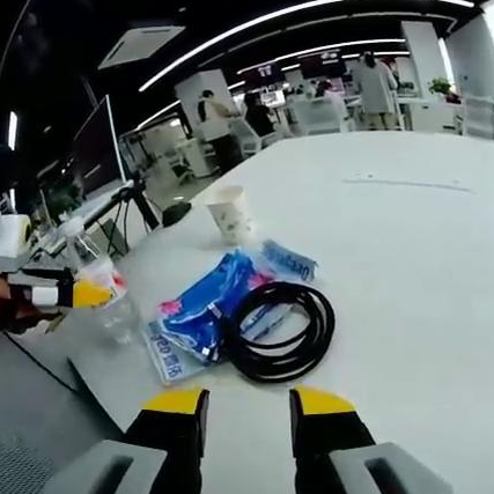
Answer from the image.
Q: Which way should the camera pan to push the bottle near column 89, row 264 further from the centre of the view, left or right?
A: Right.
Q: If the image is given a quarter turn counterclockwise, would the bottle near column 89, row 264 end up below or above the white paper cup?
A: Below.
